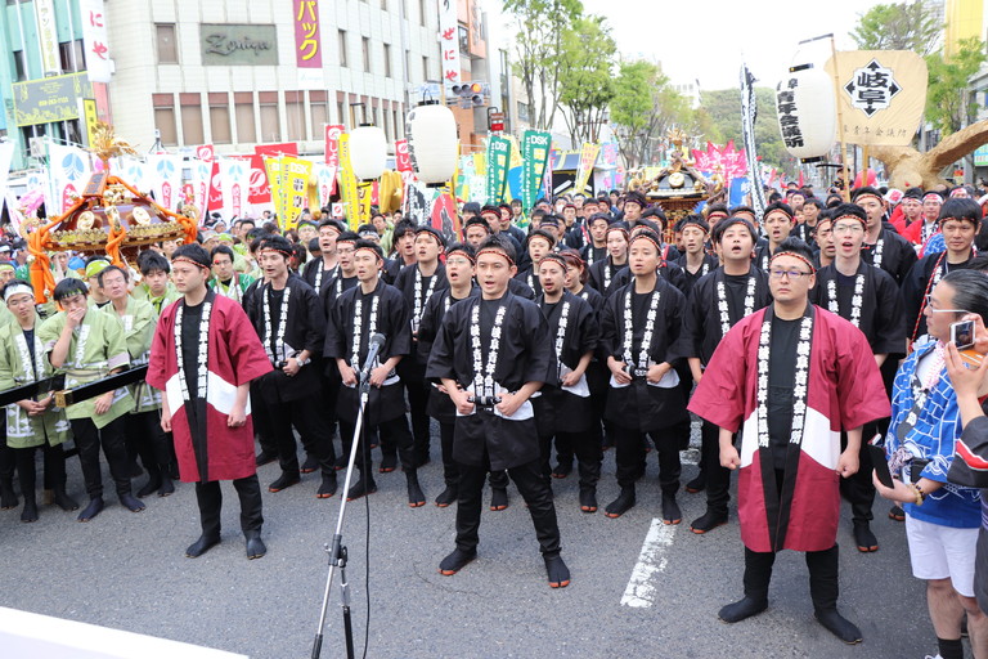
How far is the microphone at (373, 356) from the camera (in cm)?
373.3
